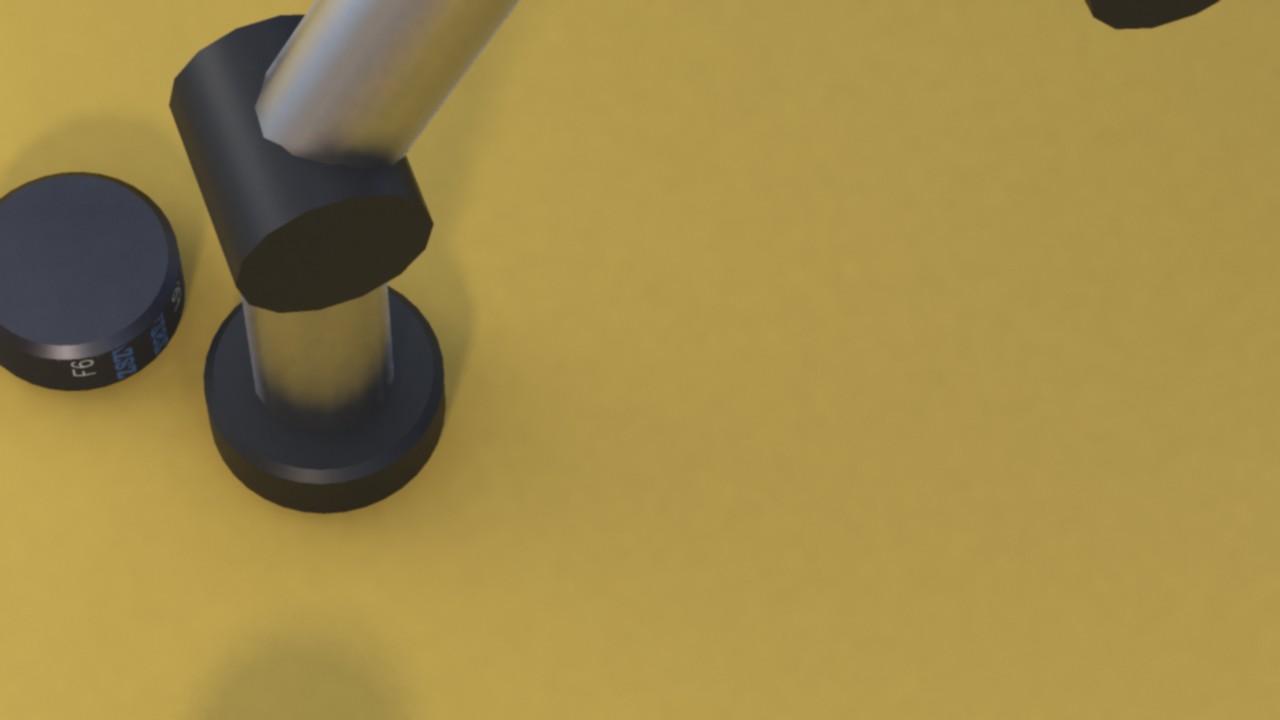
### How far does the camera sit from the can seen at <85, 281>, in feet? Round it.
Roughly 4 feet from the viewpoint.

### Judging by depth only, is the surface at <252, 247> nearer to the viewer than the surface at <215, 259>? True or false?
True

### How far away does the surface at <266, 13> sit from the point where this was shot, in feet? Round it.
Depth: 5 feet.

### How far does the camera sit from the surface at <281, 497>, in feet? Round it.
Roughly 4 feet from the viewpoint.

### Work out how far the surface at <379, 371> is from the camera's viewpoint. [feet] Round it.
Close to 4 feet.

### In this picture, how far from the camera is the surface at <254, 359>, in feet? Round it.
It's 4 feet away.

